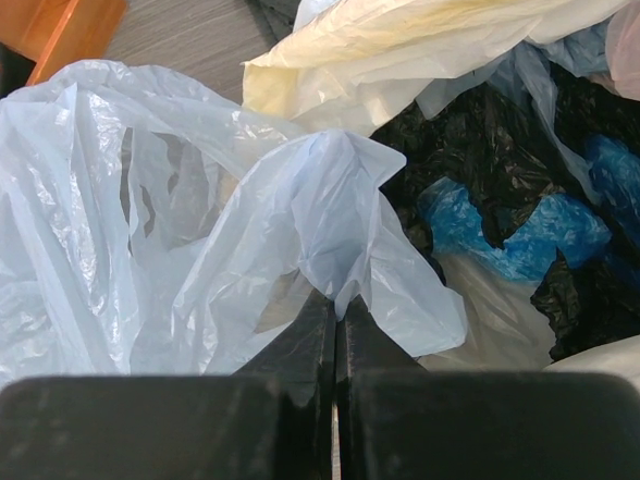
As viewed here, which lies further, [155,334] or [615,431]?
[155,334]

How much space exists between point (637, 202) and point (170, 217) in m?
0.24

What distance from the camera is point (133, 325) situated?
0.572 feet

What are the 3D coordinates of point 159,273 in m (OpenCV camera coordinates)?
(-0.061, 0.013, 0.183)

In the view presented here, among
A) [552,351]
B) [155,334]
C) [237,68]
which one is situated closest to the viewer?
[155,334]

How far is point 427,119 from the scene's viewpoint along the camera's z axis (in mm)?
266

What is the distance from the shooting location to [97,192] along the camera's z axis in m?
0.19

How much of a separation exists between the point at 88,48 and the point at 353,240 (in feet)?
1.32

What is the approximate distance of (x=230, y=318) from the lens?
16.5 centimetres

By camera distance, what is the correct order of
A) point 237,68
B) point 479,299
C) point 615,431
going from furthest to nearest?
point 237,68
point 479,299
point 615,431

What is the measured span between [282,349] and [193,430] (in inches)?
2.38

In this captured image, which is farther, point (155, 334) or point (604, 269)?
point (604, 269)

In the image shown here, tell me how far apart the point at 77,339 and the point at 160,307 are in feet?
0.10

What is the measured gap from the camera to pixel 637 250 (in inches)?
9.92

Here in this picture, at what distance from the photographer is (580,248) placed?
0.26 metres

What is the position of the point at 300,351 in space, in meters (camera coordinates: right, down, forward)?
(-0.004, 0.022, 0.092)

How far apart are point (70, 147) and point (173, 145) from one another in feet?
0.12

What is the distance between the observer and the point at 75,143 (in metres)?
0.19

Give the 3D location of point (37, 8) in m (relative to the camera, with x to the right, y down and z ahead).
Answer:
(-0.270, -0.222, 0.462)

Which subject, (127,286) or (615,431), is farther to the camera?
(127,286)

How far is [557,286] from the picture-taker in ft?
0.79

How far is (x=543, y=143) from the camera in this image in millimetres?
253

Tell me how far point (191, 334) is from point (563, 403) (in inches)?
6.00
